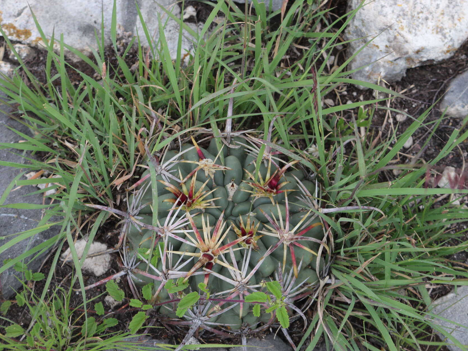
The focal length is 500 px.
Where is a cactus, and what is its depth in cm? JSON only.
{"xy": [226, 237], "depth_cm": 32.6}
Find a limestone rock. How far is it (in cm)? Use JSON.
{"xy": [465, 316], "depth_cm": 42.4}
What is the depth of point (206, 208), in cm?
33.1
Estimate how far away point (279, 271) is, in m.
0.328
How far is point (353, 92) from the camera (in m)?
0.479
